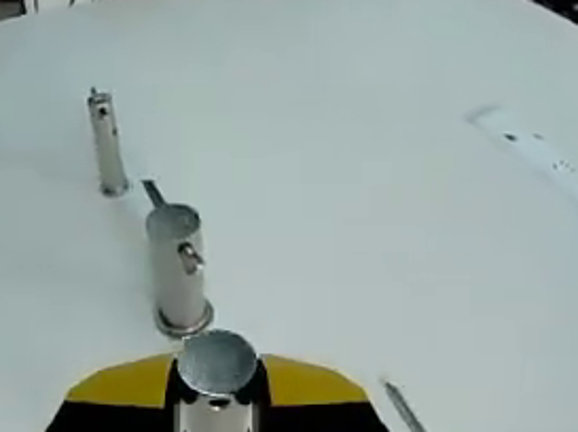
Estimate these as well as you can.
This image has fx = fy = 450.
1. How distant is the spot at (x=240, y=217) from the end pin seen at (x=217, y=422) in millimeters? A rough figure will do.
roughly 148 millimeters
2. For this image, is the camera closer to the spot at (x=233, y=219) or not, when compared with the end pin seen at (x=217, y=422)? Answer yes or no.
no
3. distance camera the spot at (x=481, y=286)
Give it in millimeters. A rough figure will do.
roughly 230 millimeters
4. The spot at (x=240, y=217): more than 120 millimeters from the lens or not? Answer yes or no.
yes
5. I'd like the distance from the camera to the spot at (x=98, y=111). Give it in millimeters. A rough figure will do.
roughly 208 millimeters
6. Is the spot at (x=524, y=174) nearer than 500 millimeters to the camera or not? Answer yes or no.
yes
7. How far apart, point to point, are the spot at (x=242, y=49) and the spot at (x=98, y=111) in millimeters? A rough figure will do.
roughly 241 millimeters
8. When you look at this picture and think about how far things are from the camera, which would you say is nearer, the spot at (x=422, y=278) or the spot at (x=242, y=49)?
the spot at (x=422, y=278)
